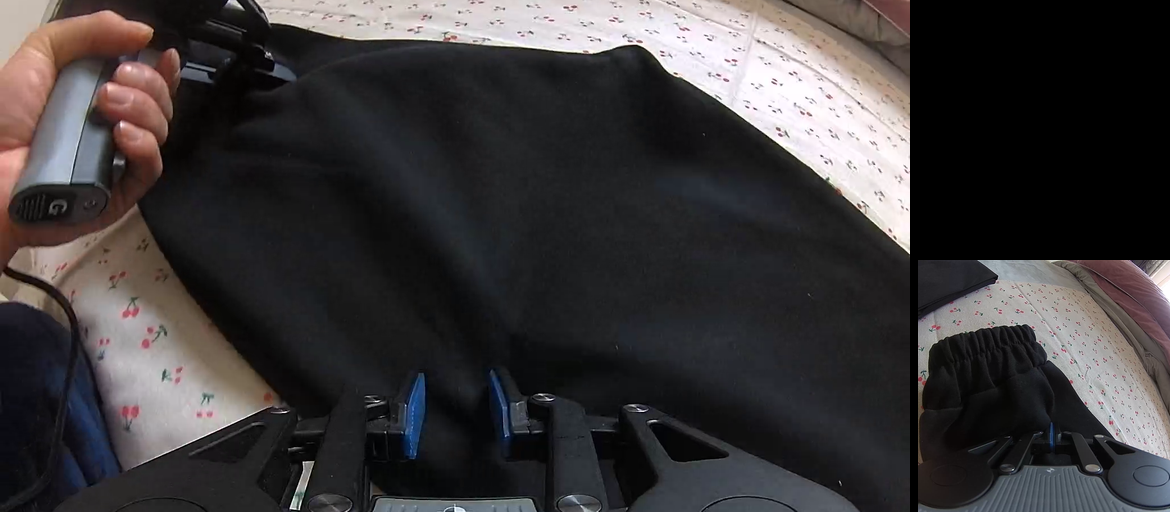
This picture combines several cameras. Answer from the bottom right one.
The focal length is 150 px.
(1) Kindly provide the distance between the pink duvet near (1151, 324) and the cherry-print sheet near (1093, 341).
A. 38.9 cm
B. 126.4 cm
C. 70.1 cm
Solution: A
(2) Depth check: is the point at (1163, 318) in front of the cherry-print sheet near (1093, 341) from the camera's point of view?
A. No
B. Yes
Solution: A
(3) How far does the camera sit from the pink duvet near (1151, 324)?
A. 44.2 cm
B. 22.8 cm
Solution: A
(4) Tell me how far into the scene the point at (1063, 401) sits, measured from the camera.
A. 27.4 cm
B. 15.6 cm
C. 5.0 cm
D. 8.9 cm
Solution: B
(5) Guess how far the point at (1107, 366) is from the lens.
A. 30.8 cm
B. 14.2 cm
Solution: A
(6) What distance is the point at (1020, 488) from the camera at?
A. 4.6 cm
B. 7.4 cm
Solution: A
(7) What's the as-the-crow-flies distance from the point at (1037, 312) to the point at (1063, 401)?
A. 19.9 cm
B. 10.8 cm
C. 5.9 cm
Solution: A
